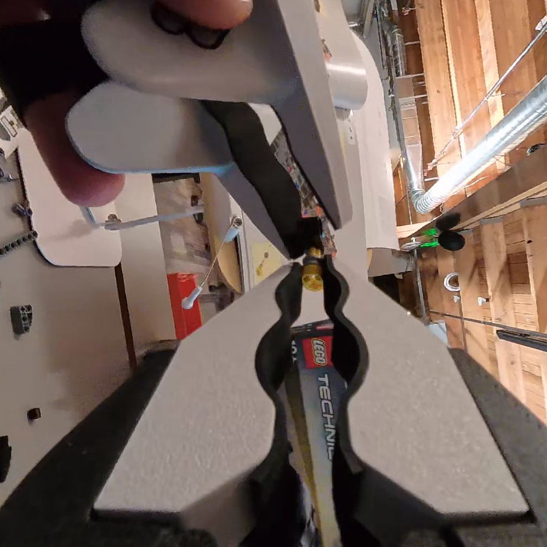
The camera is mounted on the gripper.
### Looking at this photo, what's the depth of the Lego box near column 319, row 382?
The depth is 56.7 cm.

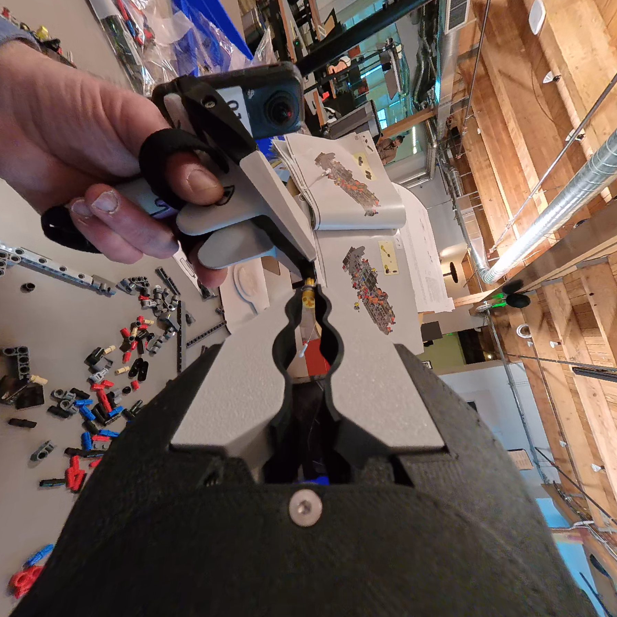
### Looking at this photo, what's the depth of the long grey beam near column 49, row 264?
The depth is 25.9 cm.

